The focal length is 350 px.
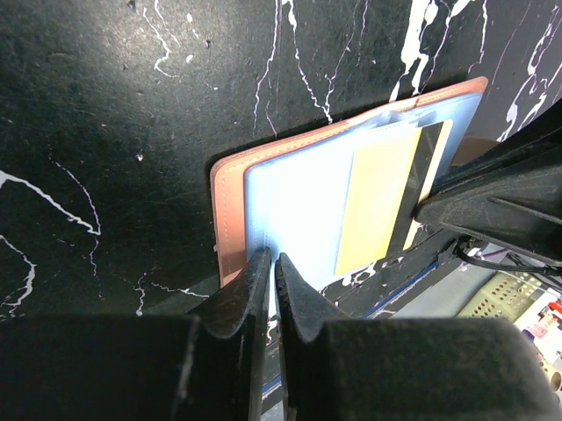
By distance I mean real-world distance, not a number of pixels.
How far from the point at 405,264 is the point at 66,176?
28.5cm

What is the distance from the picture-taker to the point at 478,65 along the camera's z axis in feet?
0.580

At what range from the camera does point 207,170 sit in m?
0.111

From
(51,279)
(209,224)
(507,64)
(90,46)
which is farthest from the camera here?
(507,64)

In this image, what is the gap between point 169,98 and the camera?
8.9cm

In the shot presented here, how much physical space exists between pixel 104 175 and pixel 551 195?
0.630 ft

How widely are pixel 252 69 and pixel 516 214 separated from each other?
0.155m

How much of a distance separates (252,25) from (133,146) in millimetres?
45

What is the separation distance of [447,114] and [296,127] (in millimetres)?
85

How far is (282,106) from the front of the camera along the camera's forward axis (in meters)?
0.114

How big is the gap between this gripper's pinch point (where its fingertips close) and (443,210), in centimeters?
9.4

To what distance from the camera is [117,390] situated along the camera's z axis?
3.0 centimetres

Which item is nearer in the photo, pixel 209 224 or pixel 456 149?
pixel 209 224

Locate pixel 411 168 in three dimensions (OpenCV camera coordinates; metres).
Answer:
(0.065, -0.021, 0.163)

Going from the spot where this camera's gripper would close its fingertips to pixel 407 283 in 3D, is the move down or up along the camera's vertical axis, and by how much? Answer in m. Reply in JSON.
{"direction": "down", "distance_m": 0.054}

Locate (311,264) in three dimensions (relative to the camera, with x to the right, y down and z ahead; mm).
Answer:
(18, 25, 169)

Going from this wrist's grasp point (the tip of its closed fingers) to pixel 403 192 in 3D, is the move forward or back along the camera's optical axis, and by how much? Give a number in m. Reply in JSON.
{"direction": "forward", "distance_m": 0.022}

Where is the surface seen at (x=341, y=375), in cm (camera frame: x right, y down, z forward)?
(0.6, 1.5, 3.2)

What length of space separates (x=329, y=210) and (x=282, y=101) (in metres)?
0.056

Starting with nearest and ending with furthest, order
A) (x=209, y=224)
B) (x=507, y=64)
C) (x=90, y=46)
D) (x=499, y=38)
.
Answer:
(x=90, y=46) → (x=209, y=224) → (x=499, y=38) → (x=507, y=64)

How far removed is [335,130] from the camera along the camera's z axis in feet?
0.433

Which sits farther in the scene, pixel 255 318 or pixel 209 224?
pixel 209 224

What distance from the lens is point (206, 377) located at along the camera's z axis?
0.049 m

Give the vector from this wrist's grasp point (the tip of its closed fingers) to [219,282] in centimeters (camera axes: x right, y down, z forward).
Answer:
(-2.3, 1.2, 0.1)

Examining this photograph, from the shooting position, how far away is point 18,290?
95 mm

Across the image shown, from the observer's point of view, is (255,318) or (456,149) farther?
(456,149)

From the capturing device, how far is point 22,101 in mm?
71
